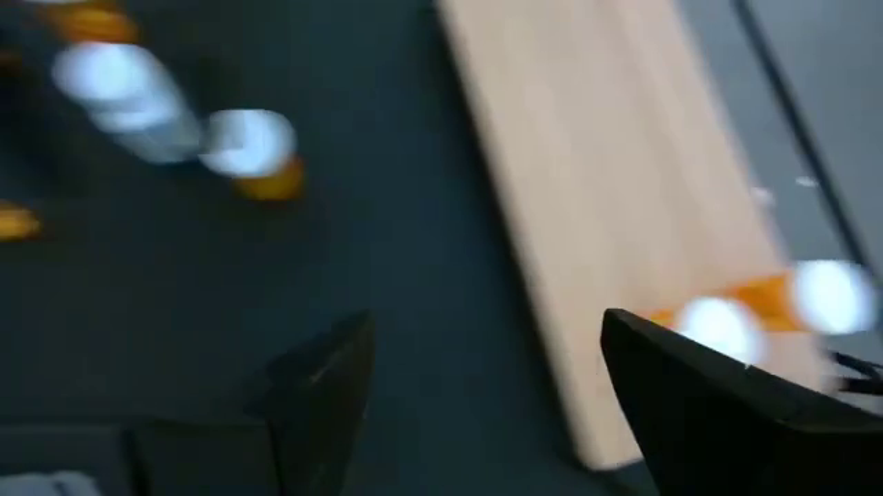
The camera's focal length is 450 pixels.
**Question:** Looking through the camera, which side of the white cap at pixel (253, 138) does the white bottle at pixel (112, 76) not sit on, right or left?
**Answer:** right

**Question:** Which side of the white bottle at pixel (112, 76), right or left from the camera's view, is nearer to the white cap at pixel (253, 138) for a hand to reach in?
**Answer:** right

